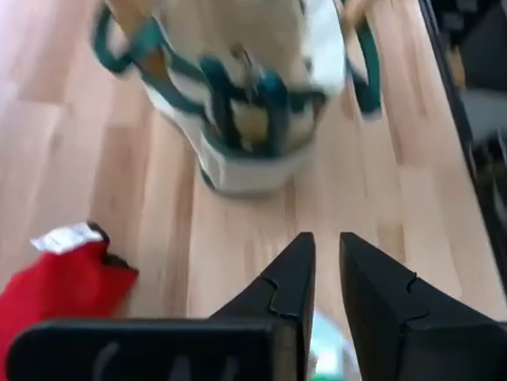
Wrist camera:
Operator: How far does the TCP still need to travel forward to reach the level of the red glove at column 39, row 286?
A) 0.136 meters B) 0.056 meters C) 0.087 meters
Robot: C
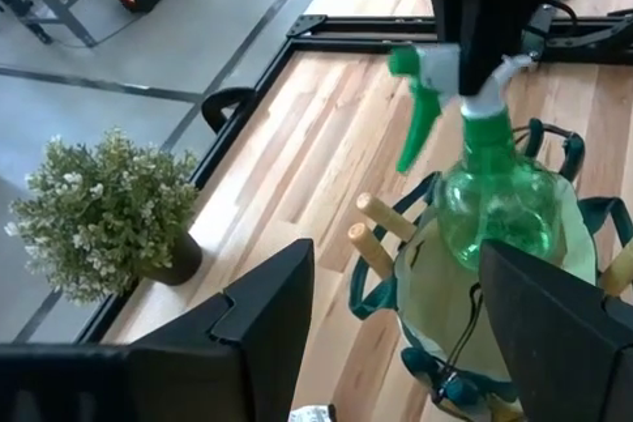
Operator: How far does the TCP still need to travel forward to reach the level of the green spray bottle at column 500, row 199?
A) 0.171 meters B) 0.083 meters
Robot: A
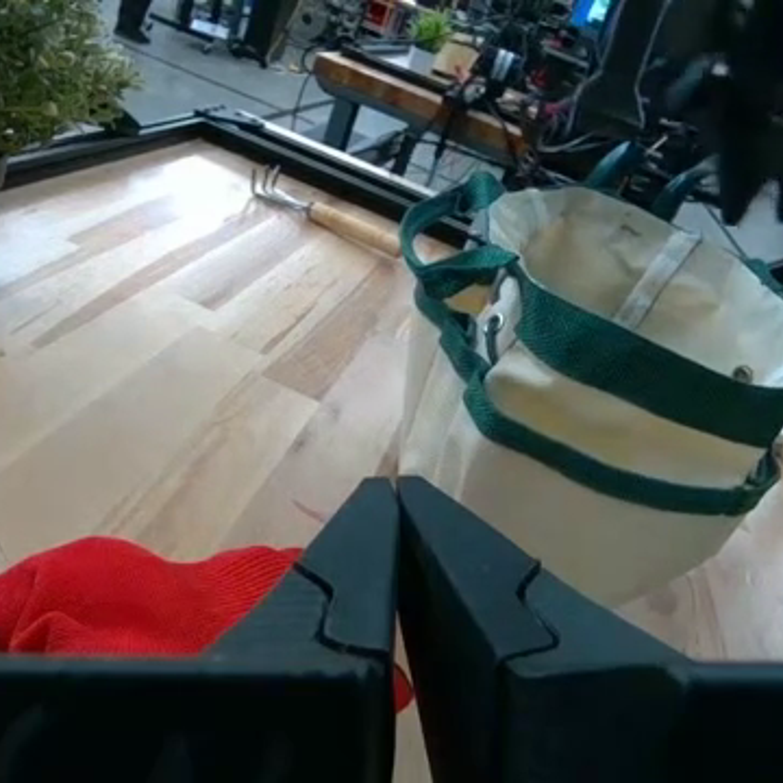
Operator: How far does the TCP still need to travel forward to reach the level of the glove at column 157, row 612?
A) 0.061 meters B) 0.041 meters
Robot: A
